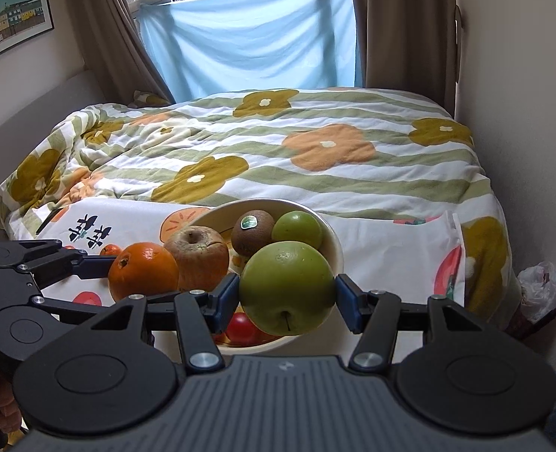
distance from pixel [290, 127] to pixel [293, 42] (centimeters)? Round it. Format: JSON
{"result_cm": 73}
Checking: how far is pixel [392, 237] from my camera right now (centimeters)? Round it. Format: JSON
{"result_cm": 32}
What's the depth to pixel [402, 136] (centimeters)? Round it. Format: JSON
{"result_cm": 81}
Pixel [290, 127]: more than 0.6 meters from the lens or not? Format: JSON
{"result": true}
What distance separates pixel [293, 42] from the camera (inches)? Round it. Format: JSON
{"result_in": 51}
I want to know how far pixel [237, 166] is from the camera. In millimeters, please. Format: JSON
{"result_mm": 804}
